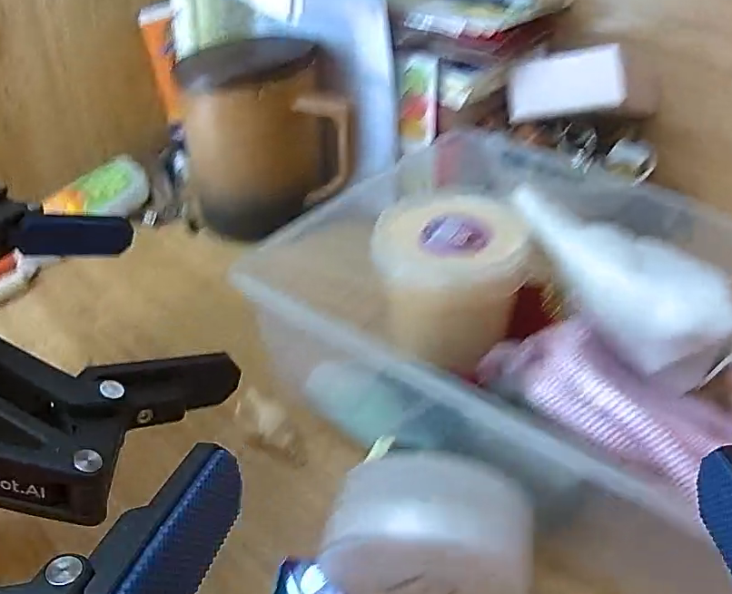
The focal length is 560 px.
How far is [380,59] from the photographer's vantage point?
302mm

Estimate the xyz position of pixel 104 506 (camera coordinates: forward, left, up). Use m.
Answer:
(0.118, 0.064, -0.049)

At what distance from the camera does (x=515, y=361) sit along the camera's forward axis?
18.5 centimetres

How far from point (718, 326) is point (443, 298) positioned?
10.1 centimetres

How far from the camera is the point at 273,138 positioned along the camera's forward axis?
1.027ft

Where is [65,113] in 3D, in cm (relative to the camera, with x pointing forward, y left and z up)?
(38.2, 24.3, 14.0)

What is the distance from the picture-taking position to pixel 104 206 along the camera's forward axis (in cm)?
37.4

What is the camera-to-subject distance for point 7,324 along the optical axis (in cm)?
31.6

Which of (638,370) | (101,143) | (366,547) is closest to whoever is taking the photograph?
(366,547)

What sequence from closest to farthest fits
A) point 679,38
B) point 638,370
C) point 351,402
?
point 638,370 < point 351,402 < point 679,38

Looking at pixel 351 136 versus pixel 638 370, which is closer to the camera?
pixel 638 370

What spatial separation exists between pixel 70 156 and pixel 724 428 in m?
0.466

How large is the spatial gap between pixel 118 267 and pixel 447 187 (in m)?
0.221

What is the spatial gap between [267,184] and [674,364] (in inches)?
9.73

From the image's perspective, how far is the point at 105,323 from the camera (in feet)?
1.014

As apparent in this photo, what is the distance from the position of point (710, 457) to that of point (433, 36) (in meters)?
0.266

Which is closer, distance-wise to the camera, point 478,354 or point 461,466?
point 461,466

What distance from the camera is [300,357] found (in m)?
0.214

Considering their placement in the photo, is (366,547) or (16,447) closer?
(16,447)

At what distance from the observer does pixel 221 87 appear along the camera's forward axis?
286 millimetres

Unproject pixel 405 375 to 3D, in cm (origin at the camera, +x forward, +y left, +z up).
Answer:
(16.5, -1.1, -2.3)

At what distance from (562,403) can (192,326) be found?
20.7 centimetres

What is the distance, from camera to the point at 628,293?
0.576 ft
